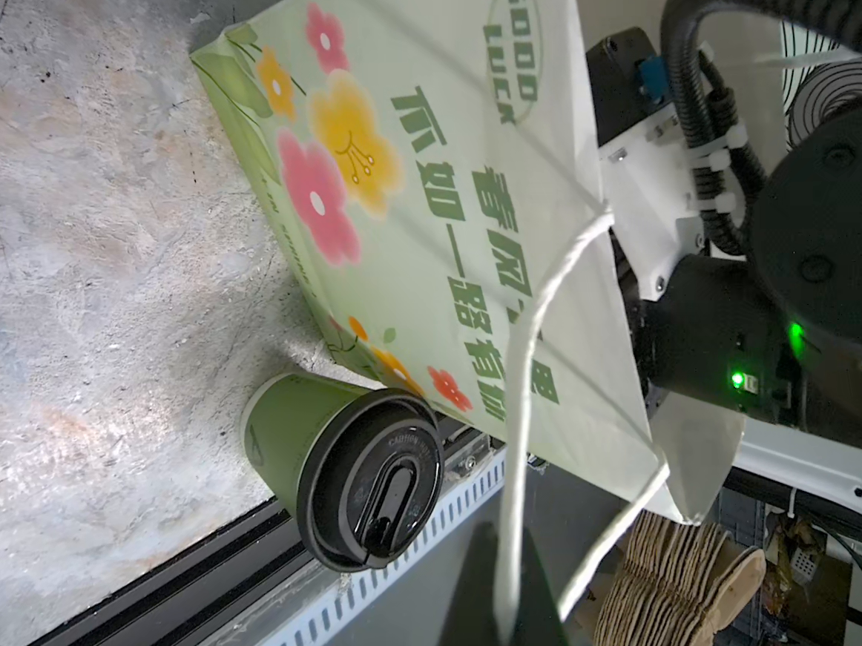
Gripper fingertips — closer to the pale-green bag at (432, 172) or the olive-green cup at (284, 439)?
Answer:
the pale-green bag
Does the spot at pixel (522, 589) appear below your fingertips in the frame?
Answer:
yes
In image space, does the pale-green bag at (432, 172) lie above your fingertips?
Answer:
yes
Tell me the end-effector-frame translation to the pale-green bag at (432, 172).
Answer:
left: 0.8 inches, up: 1.4 inches and forward: 4.0 inches
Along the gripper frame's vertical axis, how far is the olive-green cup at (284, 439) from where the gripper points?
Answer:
down: 4.6 inches
